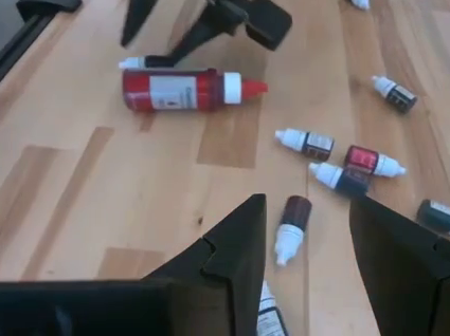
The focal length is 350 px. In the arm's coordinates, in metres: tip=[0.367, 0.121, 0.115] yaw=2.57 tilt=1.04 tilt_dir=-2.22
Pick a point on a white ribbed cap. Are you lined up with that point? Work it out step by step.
White ribbed cap: at (231, 76)
Spot straight below the gripper: (268, 304)
Error right in the picture: about -0.038 m
Error up in the picture: about 0.181 m
Picture right, in the arm's axes = (cos(yaw), sin(yaw)) = (cos(2.57), sin(2.57)) = (-0.841, 0.541)
Picture up, in the arm's axes = (-sin(yaw), cos(yaw)) = (-0.541, -0.841)
Move = error right * picture right + error up * picture up = -0.038 * (-0.841, 0.541) + 0.181 * (-0.541, -0.841) = (-0.066, -0.173) m
Target = tip + move = (0.367, 0.121) + (-0.066, -0.173) = (0.301, -0.052) m
Length of the move = sqrt((-0.066)^2 + (-0.173)^2) = 0.185 m
Lined up (within 0.02 m)? 0.185 >= 0.02, so no
